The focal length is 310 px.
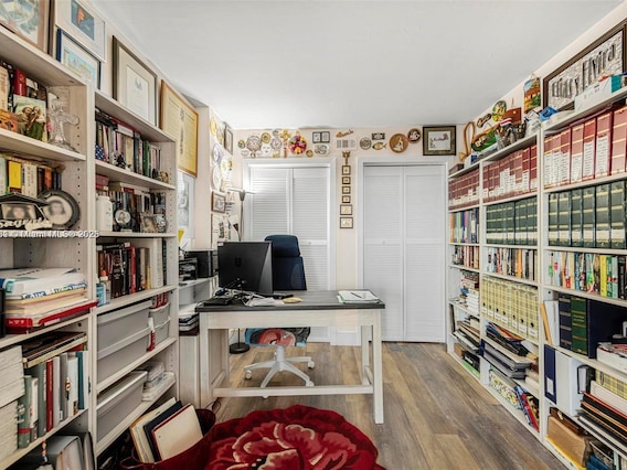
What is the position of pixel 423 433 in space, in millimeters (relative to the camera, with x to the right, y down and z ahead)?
(724, 1304, 2048)

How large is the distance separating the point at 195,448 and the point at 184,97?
2.77 meters

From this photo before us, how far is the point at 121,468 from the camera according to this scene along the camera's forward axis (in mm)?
1444

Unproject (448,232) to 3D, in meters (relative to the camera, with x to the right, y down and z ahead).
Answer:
(1.55, -0.03, 3.57)

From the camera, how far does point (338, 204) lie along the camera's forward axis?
12.4 ft

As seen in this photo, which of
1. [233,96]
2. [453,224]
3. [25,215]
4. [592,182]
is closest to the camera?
[25,215]

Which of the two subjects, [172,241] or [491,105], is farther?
[491,105]

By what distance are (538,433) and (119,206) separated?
2898 millimetres

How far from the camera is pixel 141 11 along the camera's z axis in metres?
1.77

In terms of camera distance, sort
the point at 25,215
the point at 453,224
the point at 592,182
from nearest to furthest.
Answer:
1. the point at 25,215
2. the point at 592,182
3. the point at 453,224

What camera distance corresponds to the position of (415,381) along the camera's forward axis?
2.79m

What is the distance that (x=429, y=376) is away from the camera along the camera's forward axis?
288 centimetres

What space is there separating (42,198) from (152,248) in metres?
0.74

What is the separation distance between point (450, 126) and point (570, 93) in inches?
61.8

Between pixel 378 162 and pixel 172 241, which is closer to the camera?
pixel 172 241

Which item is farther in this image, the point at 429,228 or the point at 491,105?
the point at 429,228

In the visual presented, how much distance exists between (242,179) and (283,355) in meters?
2.14

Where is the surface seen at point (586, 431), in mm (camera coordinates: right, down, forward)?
(1506, 1085, 1720)

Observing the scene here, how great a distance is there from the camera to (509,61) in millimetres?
2312

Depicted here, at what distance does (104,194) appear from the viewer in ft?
5.06

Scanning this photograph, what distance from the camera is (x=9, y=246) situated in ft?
4.15

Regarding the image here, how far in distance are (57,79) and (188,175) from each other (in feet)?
5.65

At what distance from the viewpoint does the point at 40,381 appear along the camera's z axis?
3.56 ft
